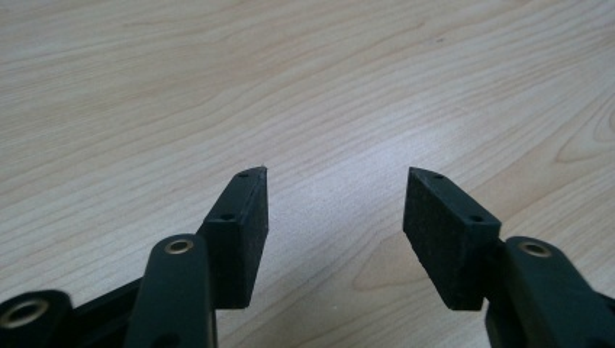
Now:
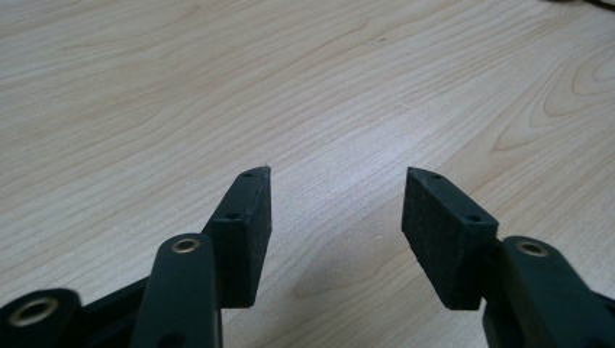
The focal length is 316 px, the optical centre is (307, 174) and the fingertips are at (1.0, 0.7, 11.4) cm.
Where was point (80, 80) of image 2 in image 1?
[140, 57]
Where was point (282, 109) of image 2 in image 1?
[339, 102]
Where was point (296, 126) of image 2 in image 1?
[354, 120]
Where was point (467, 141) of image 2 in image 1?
[528, 150]
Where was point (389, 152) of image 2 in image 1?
[447, 155]
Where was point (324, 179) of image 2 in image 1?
[382, 175]
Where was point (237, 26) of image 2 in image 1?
[293, 16]
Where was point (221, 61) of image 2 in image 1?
[277, 49]
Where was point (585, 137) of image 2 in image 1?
out of view
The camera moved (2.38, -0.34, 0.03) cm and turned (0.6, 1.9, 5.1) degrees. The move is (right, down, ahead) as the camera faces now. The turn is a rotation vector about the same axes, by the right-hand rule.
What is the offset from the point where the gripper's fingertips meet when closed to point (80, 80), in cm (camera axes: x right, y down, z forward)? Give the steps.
Same point in image 1: (140, 57)
Lens distortion: small
Without the rotation = (140, 57) rotated by (-0.6, -1.9, -5.1) degrees = (117, 75)
Disparity in x = 117 − 80 = 37 px
Pixels from centre = 117 − 307 = -190 px
Depth = (focal length × move right − pixels from centre × move ahead) / disparity = (316 × 2.38 − (-190) × 0.03) / 37 = (752.08 − (-5.7)) / 37 = 757.78 / 37 = 20.5 cm
Right of the camera ≈ -14.9 cm
Down from the camera ≈ -6.2 cm
From the fingertips = (right, down, depth) − fingertips = (-14.9, -6.2, 20.5) − (1.0, 0.7, 11.4) = (-15.9, -6.9, 9.1) cm
Between the fingers? no
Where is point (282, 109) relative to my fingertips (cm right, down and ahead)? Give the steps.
Same point in image 1: (339, 102)
Lens distortion: small
Without the rotation = (339, 102) rotated by (-0.6, -1.9, -5.1) degrees = (322, 104)
Disparity in x = 322 − 282 = 40 px
Pixels from centre = 322 − 307 = 15 px
Depth = (focal length × move right − pixels from centre × move ahead) / disparity = (316 × 2.38 − 15 × 0.03) / 40 = (752.08 − 0.45) / 40 = 751.63 / 40 = 18.8 cm
Right of the camera = (x − centre x) × depth / focal length = (282 − 307) × 18.8 / 316 = -1.5 cm
Down from the camera = (y − centre y) × depth / focal length = (109 − 174) × 18.8 / 316 = -3.9 cm
From the fingertips = (right, down, depth) − fingertips = (-1.5, -3.9, 18.8) − (1.0, 0.7, 11.4) = (-2.5, -4.6, 7.4) cm
Between the fingers? no
